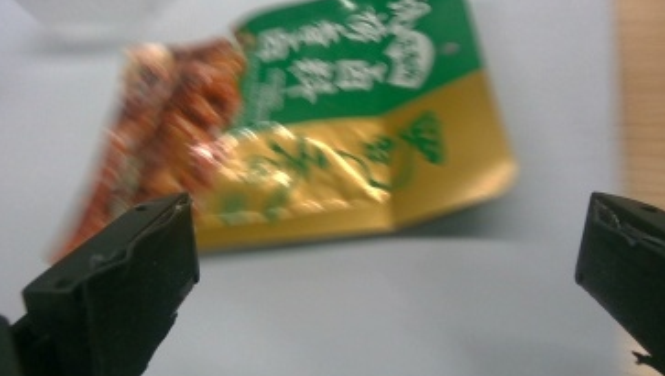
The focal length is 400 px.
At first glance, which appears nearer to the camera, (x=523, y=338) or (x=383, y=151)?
(x=523, y=338)

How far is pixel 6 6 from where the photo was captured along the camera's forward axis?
457mm

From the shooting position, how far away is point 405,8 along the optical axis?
0.22 meters

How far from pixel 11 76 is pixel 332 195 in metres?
0.35

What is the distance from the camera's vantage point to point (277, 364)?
0.520ft

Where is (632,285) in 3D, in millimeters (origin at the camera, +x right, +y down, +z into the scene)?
(57, 19, 73)

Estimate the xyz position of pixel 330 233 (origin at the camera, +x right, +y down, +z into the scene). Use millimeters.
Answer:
(-1, 20, 175)

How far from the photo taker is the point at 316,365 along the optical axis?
154 millimetres

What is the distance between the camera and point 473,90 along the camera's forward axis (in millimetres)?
167

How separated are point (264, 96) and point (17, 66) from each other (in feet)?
0.95

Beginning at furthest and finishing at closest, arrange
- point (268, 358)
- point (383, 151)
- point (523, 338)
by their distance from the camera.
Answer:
point (383, 151) → point (268, 358) → point (523, 338)

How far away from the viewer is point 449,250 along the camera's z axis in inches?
6.41

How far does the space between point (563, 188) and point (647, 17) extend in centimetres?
12.6

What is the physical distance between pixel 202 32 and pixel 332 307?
24.5 cm

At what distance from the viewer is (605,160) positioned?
164 millimetres

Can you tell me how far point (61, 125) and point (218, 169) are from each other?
169 millimetres

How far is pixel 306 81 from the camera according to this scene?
21.4 centimetres

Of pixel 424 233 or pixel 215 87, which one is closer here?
pixel 424 233

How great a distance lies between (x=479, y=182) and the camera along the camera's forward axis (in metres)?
0.15

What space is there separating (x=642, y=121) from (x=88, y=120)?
33.5 cm

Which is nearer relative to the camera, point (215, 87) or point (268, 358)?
point (268, 358)

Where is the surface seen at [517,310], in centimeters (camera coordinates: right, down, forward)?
(6.8, 4.5, 14.4)

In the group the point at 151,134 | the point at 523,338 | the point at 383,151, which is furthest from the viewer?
the point at 151,134
